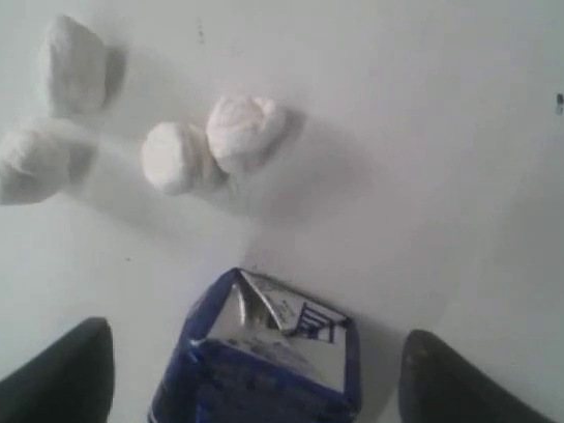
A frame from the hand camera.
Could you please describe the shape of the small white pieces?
They are small, uneven lumps, some fairly rounded and others more blocky.
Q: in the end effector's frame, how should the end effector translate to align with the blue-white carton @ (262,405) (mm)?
To aim the arm at the blue-white carton @ (262,405), jog it 1 millimeter to the right and 8 millimeters down.
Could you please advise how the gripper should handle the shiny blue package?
Please grip it gently by its opposite sides, as its wrapping looks thin and could crumple or tear.
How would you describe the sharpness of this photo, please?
Rather soft and slightly blurry.
